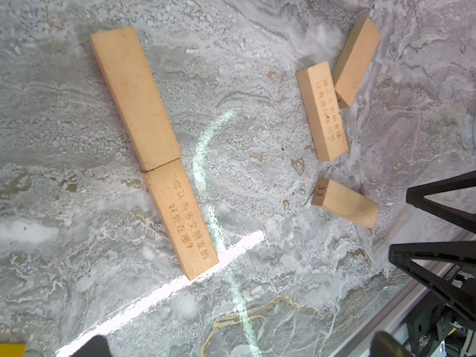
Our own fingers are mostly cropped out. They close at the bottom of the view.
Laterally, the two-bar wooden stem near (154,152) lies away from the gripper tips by 5.3 cm to the left.
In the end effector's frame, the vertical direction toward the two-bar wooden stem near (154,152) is up.
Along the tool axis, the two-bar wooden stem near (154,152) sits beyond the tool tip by 9.9 cm.
